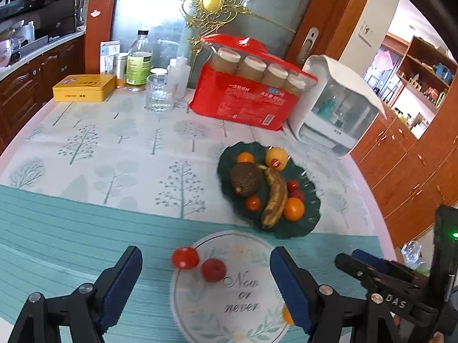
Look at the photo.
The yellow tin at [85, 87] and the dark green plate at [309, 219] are 63.9 cm apart.
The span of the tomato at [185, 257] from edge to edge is 3.7 cm.
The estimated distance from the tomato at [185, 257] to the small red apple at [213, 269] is 4.0 cm.
